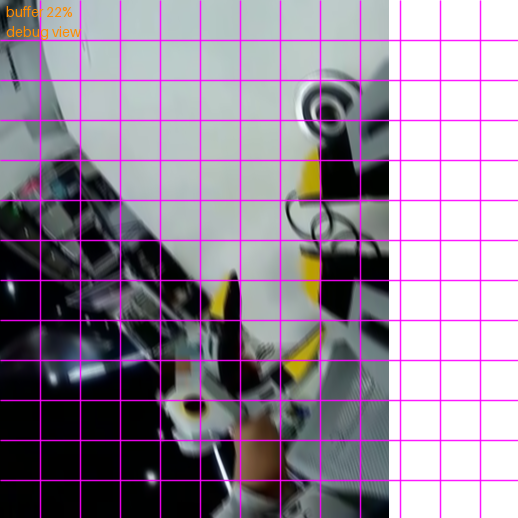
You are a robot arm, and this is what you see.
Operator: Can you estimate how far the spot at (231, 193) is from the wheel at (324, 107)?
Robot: About 0.142 m.
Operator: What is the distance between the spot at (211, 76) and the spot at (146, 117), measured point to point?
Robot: About 0.137 m.
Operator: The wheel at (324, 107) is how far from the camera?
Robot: About 0.068 m.
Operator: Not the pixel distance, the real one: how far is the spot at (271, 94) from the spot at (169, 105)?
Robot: About 0.123 m.
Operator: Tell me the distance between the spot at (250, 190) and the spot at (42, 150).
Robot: About 2.492 m.
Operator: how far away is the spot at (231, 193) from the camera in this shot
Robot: About 0.208 m.
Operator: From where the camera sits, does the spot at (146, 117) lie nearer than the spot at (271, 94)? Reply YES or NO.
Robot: NO.
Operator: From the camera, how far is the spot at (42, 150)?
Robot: About 1.655 m.
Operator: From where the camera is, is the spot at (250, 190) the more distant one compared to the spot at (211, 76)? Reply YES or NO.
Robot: YES.
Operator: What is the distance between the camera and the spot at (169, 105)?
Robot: About 0.178 m.
